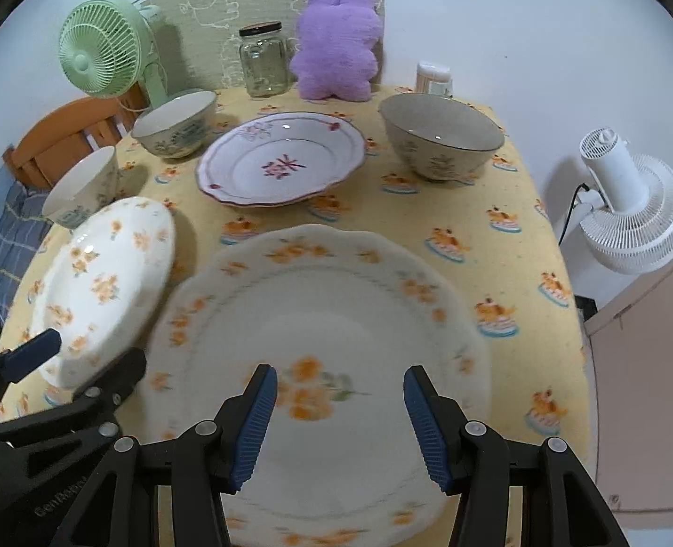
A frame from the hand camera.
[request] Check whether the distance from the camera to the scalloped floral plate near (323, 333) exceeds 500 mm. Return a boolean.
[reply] false
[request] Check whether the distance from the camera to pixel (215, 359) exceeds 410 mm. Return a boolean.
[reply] false
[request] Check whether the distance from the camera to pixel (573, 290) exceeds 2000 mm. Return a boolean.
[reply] false
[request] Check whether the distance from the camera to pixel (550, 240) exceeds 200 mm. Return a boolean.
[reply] true
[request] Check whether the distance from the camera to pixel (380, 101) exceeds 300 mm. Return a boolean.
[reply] true
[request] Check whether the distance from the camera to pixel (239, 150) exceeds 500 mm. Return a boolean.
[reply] false
